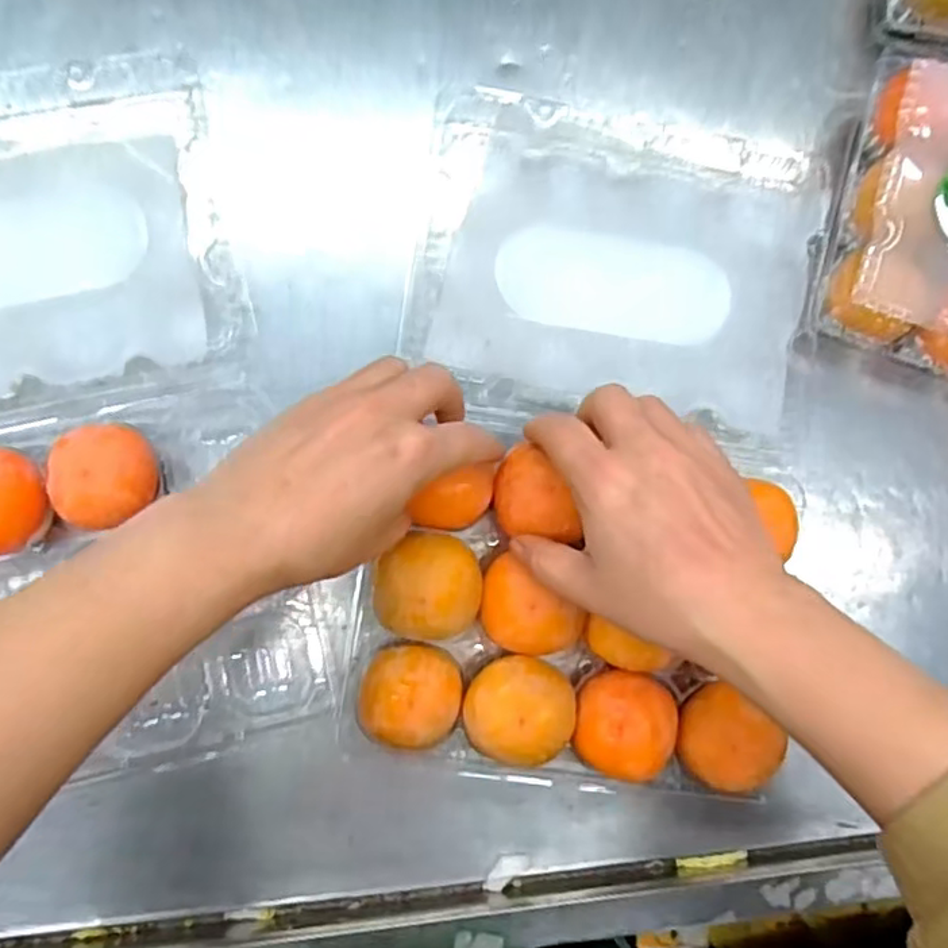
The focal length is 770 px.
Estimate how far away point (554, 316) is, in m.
0.37
